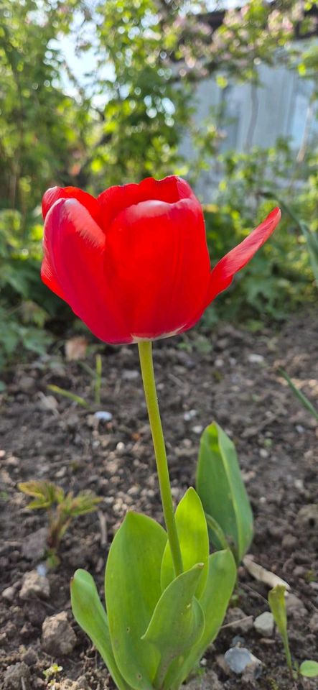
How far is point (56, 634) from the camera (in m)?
0.396
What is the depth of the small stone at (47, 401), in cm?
71.0
